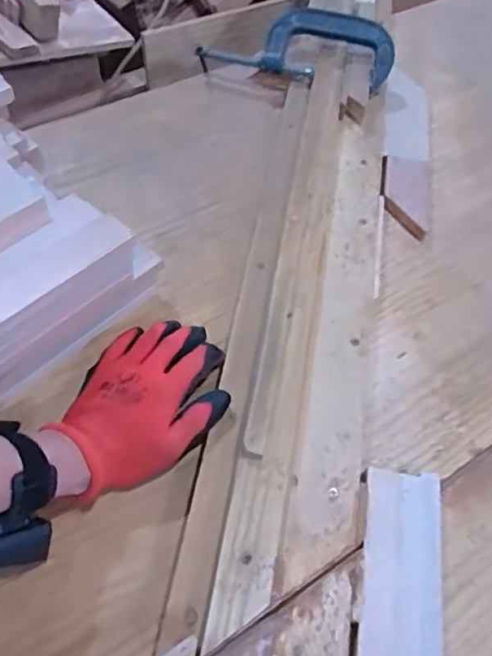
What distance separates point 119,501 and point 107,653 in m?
0.109

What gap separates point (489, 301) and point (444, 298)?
0.166ft

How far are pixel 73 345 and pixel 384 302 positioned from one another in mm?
321

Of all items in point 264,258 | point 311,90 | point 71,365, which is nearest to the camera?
point 71,365

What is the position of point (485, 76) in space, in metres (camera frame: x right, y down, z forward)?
(0.380, -0.401, 0.929)

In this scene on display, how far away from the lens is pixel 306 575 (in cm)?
43.2

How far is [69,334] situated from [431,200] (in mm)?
463

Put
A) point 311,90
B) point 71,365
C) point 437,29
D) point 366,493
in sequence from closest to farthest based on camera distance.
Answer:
point 366,493 → point 71,365 → point 311,90 → point 437,29

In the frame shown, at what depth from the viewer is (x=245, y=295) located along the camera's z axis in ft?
1.880

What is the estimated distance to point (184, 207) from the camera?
676 mm

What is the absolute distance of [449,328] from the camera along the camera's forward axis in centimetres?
61.0

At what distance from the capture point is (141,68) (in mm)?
1192

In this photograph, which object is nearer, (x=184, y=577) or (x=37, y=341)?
(x=184, y=577)

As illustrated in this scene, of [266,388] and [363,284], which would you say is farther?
[363,284]

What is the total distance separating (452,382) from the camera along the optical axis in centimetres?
57.2

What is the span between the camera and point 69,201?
1.660 feet

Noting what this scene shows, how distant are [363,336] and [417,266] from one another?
0.463 ft

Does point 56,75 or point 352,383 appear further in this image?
point 56,75

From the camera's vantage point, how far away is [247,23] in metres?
1.197

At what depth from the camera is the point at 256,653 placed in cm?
38.4

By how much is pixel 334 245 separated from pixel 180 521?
0.331 meters

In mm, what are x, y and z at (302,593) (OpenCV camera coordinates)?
(41, 194, 425)

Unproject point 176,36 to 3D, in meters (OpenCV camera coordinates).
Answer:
(-0.143, -0.598, 1.157)
